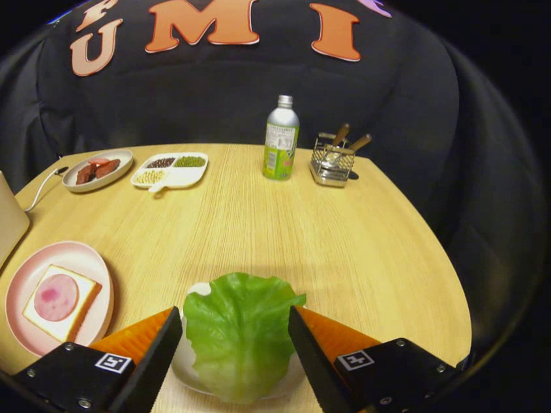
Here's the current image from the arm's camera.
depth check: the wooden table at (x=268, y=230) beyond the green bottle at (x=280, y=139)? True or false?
false
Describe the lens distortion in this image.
Wide-angle, with curved, dark edges
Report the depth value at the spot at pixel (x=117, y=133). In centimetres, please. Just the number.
63.8
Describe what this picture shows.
A two-fingered gripper is over a lettuce leaf on a wooden table that also holds plates of food, a bottle and a wire basket, with a dark cloth behind.
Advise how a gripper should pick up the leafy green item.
Grip it gently so the soft leaf does not tear or get crushed.
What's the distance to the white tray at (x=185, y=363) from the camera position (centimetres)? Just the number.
13.6
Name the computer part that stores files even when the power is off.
A hard drive or SSD
